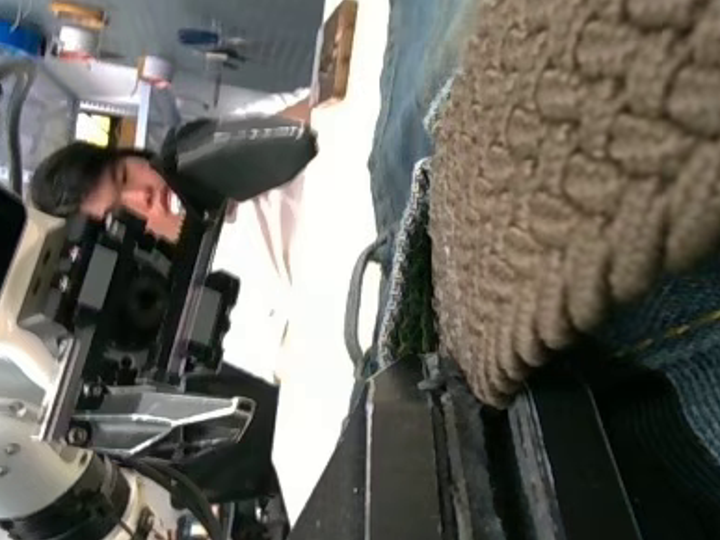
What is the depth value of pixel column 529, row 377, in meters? 0.074
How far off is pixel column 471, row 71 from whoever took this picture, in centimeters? 8.2
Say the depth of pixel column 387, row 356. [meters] 0.099
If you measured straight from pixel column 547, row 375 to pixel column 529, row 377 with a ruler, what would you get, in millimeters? 2
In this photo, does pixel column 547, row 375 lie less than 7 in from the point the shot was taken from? Yes.
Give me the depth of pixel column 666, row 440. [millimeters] 78
